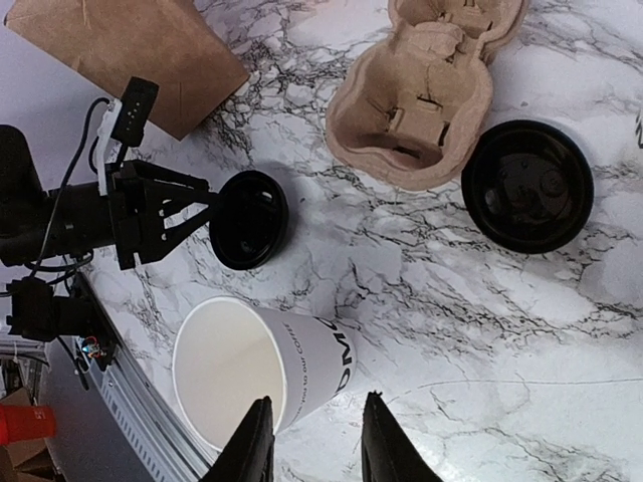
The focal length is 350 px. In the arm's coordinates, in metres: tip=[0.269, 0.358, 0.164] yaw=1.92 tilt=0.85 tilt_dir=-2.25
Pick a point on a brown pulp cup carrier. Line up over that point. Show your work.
Brown pulp cup carrier: at (407, 112)
Spot straight below the gripper: (427, 358)
Gap right in the image ~ 0.005 m (measured parallel to the ground, though from here the point appears left of the landing spot)
Gap up in the image ~ 0.180 m
Image right, in the arm's axes = (cos(yaw), sin(yaw)) = (cos(1.92), sin(1.92)) = (-0.342, 0.940)
Image up, in the arm's axes = (-sin(yaw), cos(yaw)) = (-0.940, -0.342)
Move = gap right * image right + gap up * image up = 0.005 * (-0.342, 0.940) + 0.180 * (-0.940, -0.342) = (-0.171, -0.057) m
New position = tip + move = (0.269, 0.358) + (-0.171, -0.057) = (0.098, 0.301) m
Distance to move = sqrt((-0.171)**2 + (-0.057)**2) = 0.180 m
Lined up before the move (within 0.02 m)? 0.180 >= 0.02, so no
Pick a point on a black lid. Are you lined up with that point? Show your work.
Black lid: at (527, 185)
Spot straight below the gripper: (427, 358)
Gap right in the image ~ 0.083 m
Gap up in the image ~ 0.110 m
Image right, in the arm's axes = (cos(yaw), sin(yaw)) = (cos(1.92), sin(1.92)) = (-0.342, 0.940)
Image up, in the arm's axes = (-sin(yaw), cos(yaw)) = (-0.940, -0.342)
Move = gap right * image right + gap up * image up = 0.083 * (-0.342, 0.940) + 0.110 * (-0.940, -0.342) = (-0.132, 0.040) m
New position = tip + move = (0.269, 0.358) + (-0.132, 0.040) = (0.137, 0.398) m
Distance to move = sqrt((-0.132)**2 + 0.040**2) = 0.138 m
Lined up (within 0.02 m)? 0.138 >= 0.02, so no
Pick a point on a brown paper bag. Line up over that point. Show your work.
Brown paper bag: at (157, 40)
Spot straight below the gripper: (427, 358)
Gap right in the image ~ -0.194 m
Gap up in the image ~ 0.289 m
Image right, in the arm's axes = (cos(yaw), sin(yaw)) = (cos(1.92), sin(1.92)) = (-0.342, 0.940)
Image up, in the arm's axes = (-sin(yaw), cos(yaw)) = (-0.940, -0.342)
Move = gap right * image right + gap up * image up = -0.194 * (-0.342, 0.940) + 0.289 * (-0.940, -0.342) = (-0.205, -0.281) m
New position = tip + move = (0.269, 0.358) + (-0.205, -0.281) = (0.064, 0.077) m
Distance to move = sqrt((-0.205)**2 + (-0.281)**2) = 0.348 m
Lined up before the move (within 0.02 m)? 0.348 >= 0.02, so no
